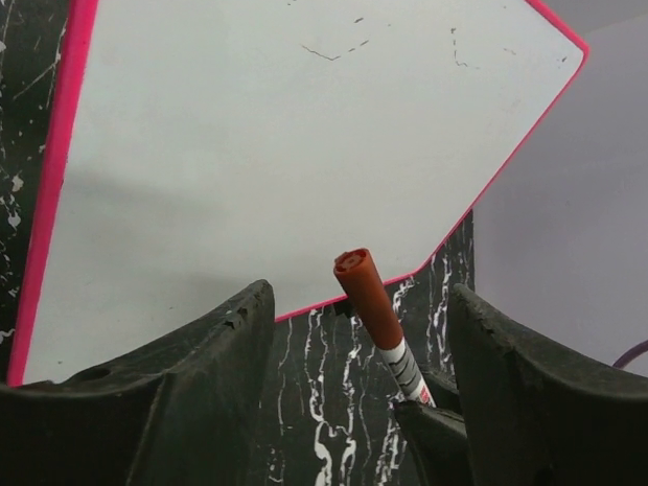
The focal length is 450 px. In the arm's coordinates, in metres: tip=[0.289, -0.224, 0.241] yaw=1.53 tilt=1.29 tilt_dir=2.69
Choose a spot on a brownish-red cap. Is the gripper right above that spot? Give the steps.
Brownish-red cap: pixel (356, 274)
Spot straight below the gripper: (358, 293)
Offset right in the image: about -0.015 m
Offset up in the image: about 0.004 m
Image right, in the arm's axes = (cos(yaw), sin(yaw)) = (cos(1.53), sin(1.53)) = (0.041, 0.999)
Image up, in the arm's axes = (-sin(yaw), cos(yaw)) = (-0.999, 0.041)
Move = offset right * image right + offset up * image up = -0.015 * (0.041, 0.999) + 0.004 * (-0.999, 0.041) = (-0.005, -0.015) m
Goal = tip + move = (0.289, -0.224) + (-0.005, -0.015) = (0.284, -0.239) m
Distance to move = sqrt((-0.005)^2 + (-0.015)^2) = 0.016 m
Lined up (within 0.02 m)? 0.016 < 0.02, so yes
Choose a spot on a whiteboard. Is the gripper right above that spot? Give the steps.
Whiteboard: pixel (307, 115)
Spot straight below the gripper: (358, 293)
Offset right in the image: about 0.032 m, ignoring height (the point only appears left of the landing spot because of the viewpoint)
Offset up in the image: about 0.092 m
Image right, in the arm's axes = (cos(yaw), sin(yaw)) = (cos(1.53), sin(1.53)) = (0.041, 0.999)
Image up, in the arm's axes = (-sin(yaw), cos(yaw)) = (-0.999, 0.041)
Move = offset right * image right + offset up * image up = 0.032 * (0.041, 0.999) + 0.092 * (-0.999, 0.041) = (-0.091, 0.036) m
Goal = tip + move = (0.289, -0.224) + (-0.091, 0.036) = (0.198, -0.188) m
Distance to move = sqrt((-0.091)^2 + 0.036^2) = 0.098 m
Lined up (within 0.02 m)? 0.098 >= 0.02, so no
